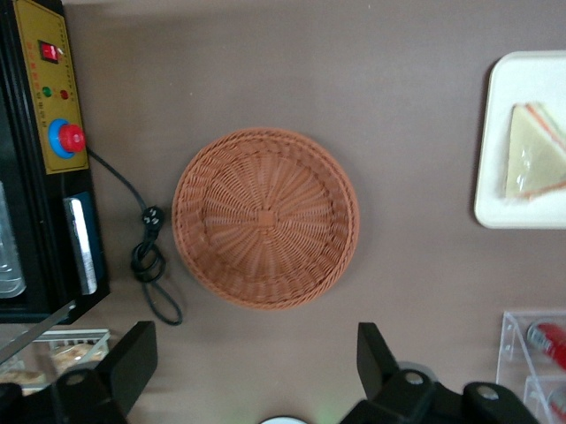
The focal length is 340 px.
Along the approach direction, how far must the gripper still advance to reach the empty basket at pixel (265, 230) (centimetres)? 41.9 centimeters
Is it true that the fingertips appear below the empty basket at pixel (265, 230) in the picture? yes
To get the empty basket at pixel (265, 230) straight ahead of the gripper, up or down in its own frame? down
